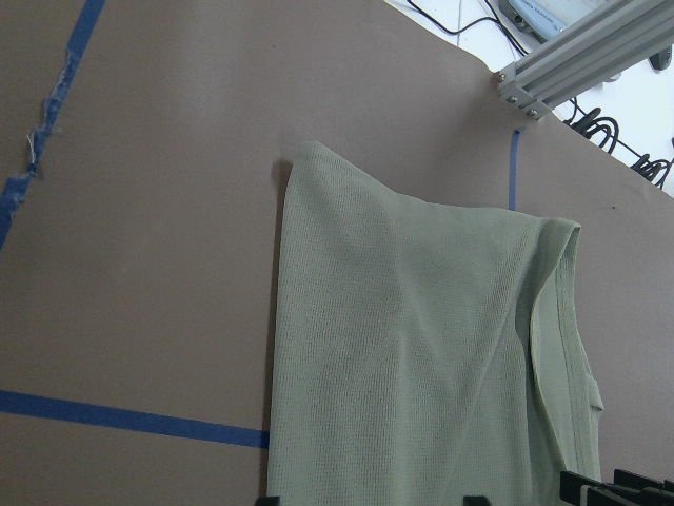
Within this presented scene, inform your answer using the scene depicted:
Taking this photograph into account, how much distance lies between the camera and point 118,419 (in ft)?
0.872

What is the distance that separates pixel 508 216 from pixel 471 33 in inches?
14.69

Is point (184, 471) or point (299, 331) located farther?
point (299, 331)

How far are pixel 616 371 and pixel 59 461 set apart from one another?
52.4 cm

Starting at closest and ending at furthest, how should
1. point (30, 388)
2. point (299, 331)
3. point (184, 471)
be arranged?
point (30, 388), point (184, 471), point (299, 331)

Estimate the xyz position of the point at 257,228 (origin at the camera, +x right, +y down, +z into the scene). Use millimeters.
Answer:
(-55, -19, 338)

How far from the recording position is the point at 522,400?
0.430 meters

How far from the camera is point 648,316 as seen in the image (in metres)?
0.590

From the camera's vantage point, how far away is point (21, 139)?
0.273m

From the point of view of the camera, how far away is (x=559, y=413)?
45.0cm

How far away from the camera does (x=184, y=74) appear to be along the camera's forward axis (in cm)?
33.7

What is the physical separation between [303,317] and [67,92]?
0.202 meters

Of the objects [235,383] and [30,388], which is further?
[235,383]

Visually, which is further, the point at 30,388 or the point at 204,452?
the point at 204,452

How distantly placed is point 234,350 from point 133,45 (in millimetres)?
210

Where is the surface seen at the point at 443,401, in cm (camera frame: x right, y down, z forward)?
(8.3, 11.3, 38.2)

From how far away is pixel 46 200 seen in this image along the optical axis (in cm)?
27.3

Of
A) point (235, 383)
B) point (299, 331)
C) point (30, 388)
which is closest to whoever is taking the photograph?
point (30, 388)

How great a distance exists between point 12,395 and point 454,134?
0.407m

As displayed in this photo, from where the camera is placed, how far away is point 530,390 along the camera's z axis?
439mm

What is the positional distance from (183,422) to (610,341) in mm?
463

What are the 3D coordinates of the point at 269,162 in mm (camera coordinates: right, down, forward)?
(-50, -68, 356)

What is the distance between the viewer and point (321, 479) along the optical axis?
1.030ft
